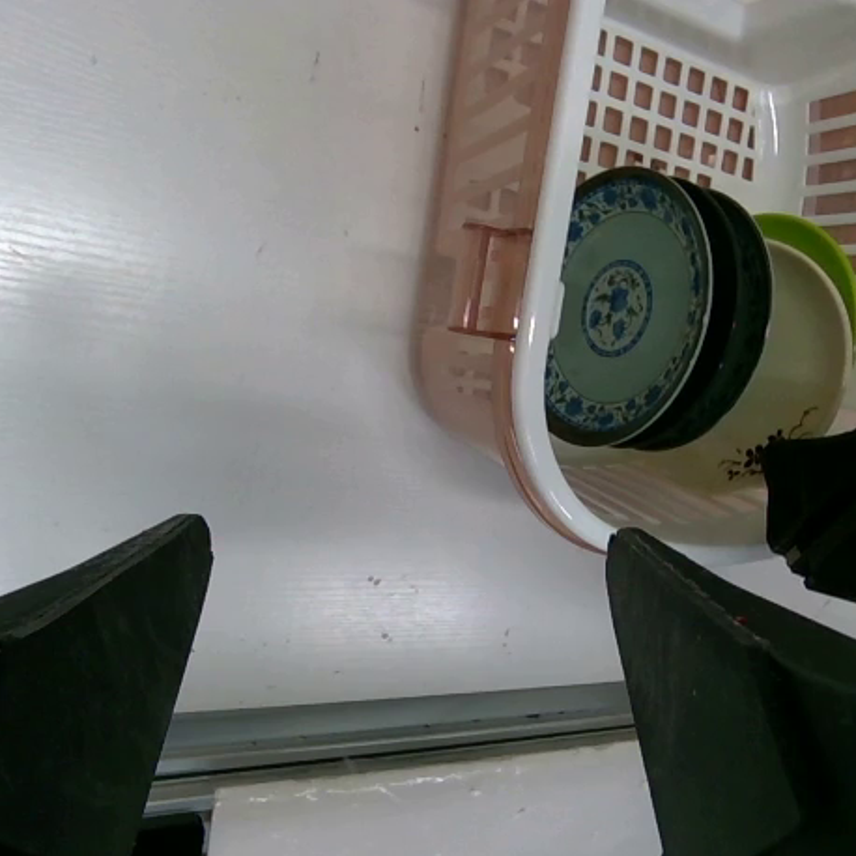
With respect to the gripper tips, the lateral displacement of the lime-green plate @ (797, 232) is 8.4 inches right.
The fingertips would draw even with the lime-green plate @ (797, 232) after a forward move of 11.3 inches.
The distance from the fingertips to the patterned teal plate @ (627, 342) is 11.0 inches.
